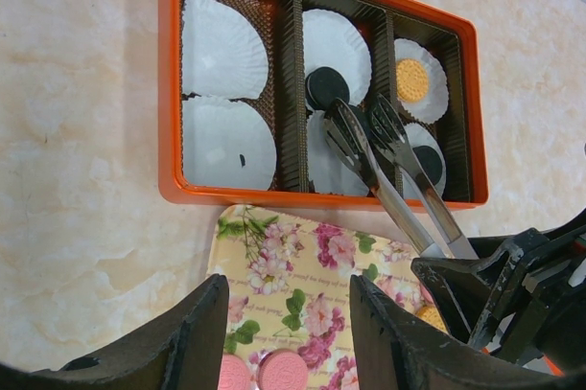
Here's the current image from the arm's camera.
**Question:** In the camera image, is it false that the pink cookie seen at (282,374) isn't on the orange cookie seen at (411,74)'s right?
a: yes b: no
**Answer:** b

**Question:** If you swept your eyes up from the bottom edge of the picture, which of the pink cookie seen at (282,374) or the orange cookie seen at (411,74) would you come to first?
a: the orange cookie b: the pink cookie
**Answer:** b

